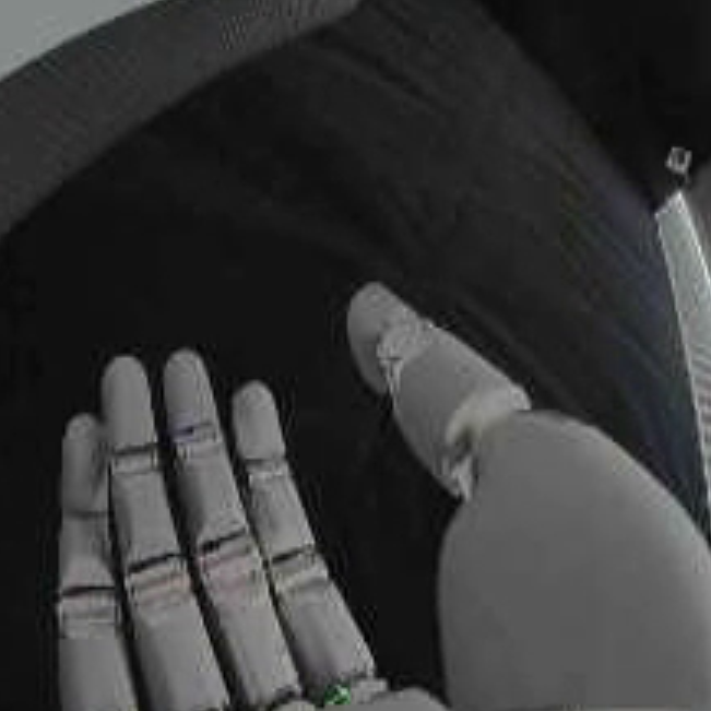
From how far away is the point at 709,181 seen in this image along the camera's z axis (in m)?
2.220

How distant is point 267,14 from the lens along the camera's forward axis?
1.454 ft

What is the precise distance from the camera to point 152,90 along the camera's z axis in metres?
0.335

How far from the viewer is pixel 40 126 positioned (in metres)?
0.233

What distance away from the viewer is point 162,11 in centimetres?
28.2

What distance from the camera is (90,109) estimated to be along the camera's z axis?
0.273 metres

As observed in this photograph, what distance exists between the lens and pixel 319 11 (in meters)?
0.572

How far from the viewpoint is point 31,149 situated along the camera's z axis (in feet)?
0.770

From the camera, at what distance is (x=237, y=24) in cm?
40.0
